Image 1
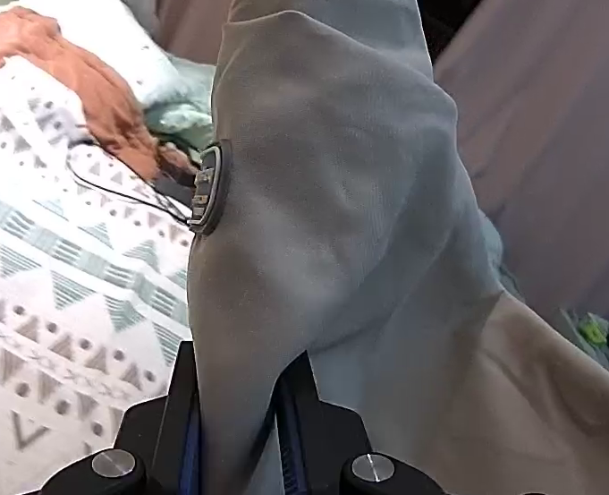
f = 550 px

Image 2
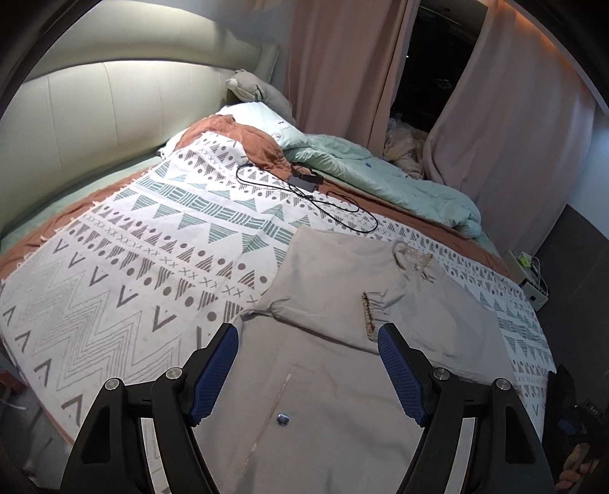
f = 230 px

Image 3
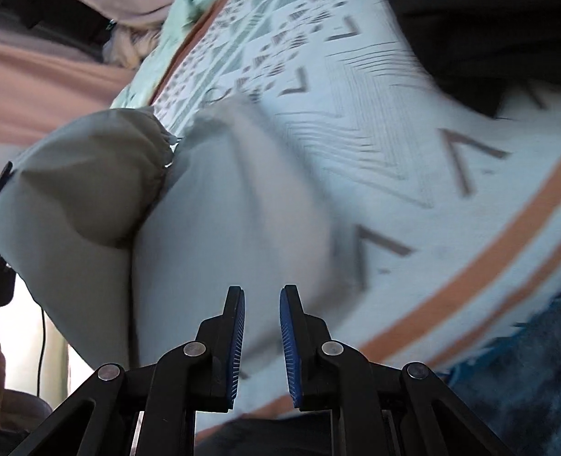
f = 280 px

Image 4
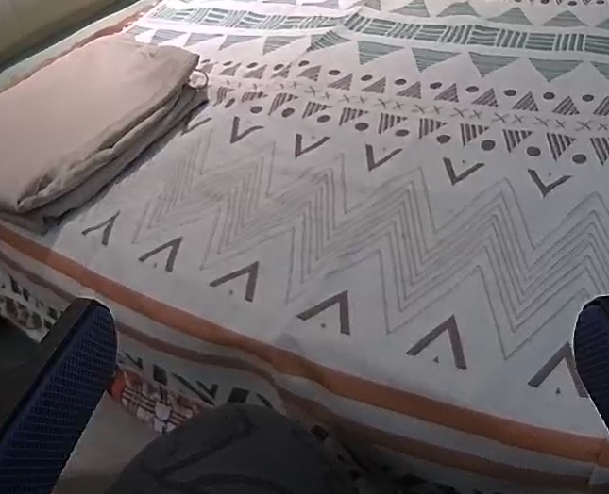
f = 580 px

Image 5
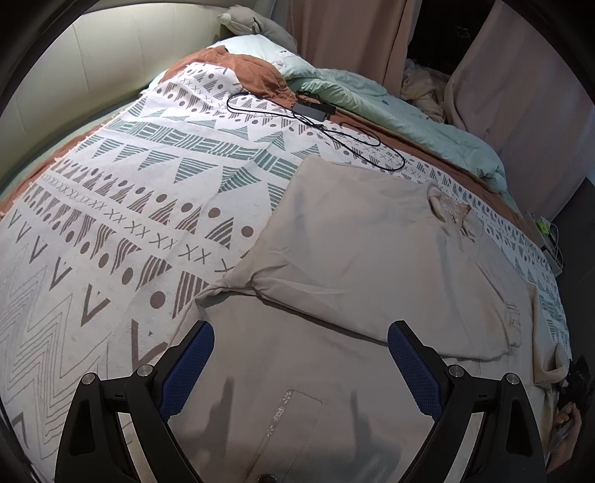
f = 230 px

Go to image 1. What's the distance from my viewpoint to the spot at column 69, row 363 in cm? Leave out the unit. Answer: 54.8
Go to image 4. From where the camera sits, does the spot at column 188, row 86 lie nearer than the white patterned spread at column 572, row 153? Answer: No
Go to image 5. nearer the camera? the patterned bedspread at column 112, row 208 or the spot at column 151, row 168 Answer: patterned bedspread at column 112, row 208
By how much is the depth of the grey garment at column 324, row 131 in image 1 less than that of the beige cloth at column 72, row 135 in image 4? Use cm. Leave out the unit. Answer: 49.2
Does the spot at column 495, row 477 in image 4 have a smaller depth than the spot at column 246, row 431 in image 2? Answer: No
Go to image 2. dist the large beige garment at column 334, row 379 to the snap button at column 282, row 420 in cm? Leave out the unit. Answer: 8.9
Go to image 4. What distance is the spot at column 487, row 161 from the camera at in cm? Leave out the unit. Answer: 48.9
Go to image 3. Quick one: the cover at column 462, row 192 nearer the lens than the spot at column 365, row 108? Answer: Yes
